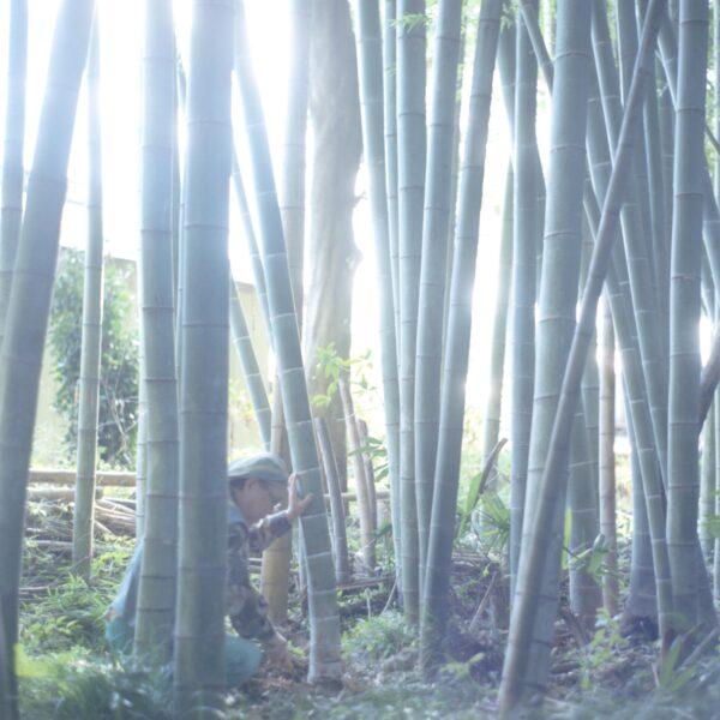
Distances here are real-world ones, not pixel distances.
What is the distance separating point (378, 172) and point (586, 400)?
1335mm

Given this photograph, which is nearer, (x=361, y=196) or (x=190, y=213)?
(x=190, y=213)

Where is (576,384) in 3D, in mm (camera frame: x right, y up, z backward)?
(553, -63, -2781)

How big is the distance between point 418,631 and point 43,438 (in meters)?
6.07

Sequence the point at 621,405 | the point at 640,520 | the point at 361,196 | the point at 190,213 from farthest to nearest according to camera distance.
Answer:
the point at 621,405
the point at 361,196
the point at 640,520
the point at 190,213

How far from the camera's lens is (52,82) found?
9.15 feet

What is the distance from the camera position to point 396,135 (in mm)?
4156

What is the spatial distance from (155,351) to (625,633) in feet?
6.54

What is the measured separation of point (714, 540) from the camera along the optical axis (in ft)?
15.9

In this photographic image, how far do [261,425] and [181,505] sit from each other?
6.89ft

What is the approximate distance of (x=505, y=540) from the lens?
4160 millimetres

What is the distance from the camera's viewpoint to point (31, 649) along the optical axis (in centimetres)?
356

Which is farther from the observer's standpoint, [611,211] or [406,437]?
[406,437]

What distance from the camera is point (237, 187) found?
4613mm

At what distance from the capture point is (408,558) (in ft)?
13.1

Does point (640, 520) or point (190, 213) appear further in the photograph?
point (640, 520)

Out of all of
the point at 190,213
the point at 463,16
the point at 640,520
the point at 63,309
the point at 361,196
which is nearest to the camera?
the point at 190,213

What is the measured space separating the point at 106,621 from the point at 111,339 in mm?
5565

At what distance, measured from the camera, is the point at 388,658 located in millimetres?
3770

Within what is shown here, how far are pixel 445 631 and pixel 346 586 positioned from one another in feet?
4.14

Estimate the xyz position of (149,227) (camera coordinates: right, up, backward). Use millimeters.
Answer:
(-600, 378, -3102)

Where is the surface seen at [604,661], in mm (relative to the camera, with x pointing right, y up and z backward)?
(767, -948, -3420)

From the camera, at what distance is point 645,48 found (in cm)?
304
